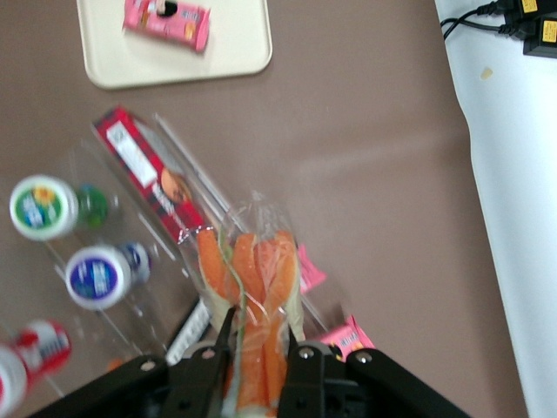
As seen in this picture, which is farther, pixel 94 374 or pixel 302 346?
pixel 94 374

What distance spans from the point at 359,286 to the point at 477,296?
186mm

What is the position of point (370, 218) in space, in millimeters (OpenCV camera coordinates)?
(131, 13, 499)

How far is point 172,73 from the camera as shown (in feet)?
1.574

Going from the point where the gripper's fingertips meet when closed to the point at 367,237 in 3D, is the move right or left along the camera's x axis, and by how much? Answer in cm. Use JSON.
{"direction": "right", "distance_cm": 13.7}

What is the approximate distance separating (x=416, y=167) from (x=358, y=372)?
0.458m

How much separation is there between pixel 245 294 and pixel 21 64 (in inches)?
20.90

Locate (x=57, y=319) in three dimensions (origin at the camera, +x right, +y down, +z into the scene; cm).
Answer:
(-31.9, 15.6, 47.2)

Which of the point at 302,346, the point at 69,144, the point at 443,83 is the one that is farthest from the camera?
the point at 443,83

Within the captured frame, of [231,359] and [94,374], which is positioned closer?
[231,359]

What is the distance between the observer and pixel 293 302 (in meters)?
0.156

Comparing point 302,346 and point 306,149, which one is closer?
point 302,346

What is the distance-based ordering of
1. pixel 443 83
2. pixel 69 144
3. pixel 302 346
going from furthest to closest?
1. pixel 443 83
2. pixel 69 144
3. pixel 302 346

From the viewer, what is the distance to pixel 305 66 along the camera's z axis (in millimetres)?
494

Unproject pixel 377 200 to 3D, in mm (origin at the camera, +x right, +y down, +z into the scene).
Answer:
(142, -13, 500)

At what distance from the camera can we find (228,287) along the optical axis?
165mm

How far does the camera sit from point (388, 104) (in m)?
0.502

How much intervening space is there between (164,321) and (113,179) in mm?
212

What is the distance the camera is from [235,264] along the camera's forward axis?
0.584 ft

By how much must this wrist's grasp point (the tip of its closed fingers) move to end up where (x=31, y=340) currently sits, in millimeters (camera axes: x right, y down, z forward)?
(-211, 62, 138)

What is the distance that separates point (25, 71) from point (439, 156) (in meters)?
0.613

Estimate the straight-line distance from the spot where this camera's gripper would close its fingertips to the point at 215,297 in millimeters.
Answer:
26

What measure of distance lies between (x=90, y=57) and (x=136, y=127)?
0.634 ft

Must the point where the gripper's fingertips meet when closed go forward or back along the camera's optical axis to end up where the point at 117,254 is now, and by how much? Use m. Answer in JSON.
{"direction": "forward", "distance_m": 0.167}

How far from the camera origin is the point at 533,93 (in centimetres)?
51.3

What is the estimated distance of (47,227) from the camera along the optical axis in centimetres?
31.1

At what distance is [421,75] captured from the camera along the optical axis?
50.5 cm
